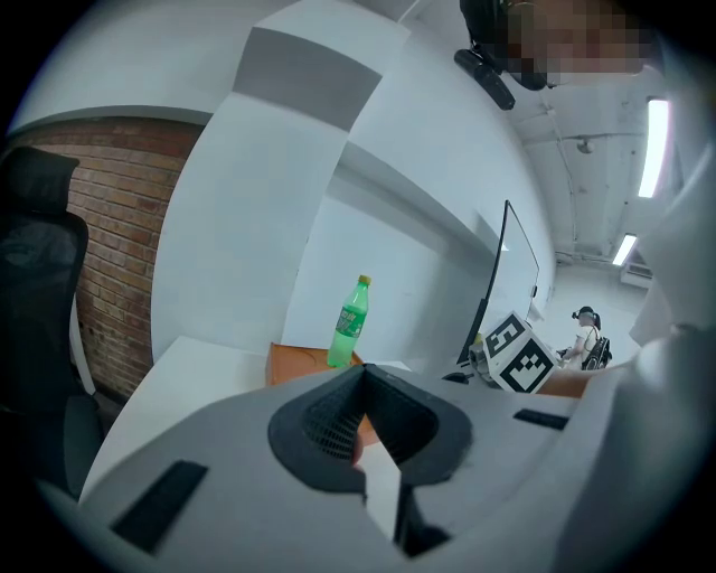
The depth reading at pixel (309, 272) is 64.4 centimeters.
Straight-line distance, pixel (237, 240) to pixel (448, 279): 107.8 centimeters.
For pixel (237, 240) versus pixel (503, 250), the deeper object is pixel (503, 250).
